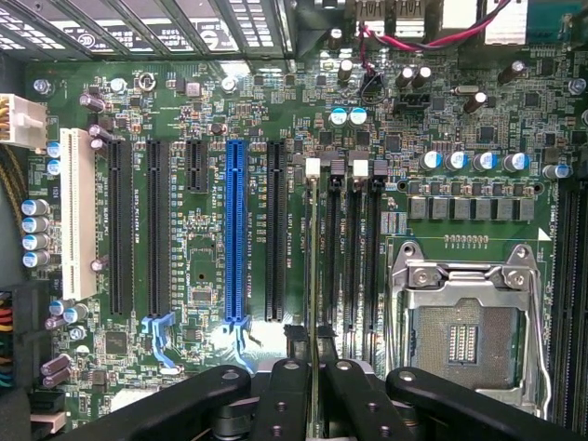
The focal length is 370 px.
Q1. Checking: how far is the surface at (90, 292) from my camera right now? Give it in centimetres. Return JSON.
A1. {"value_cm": 19.0}

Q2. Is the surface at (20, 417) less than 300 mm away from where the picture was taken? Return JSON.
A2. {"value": true}

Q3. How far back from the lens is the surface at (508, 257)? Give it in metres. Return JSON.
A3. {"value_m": 0.183}

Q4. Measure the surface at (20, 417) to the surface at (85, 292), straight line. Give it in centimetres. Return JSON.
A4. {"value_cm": 6.3}

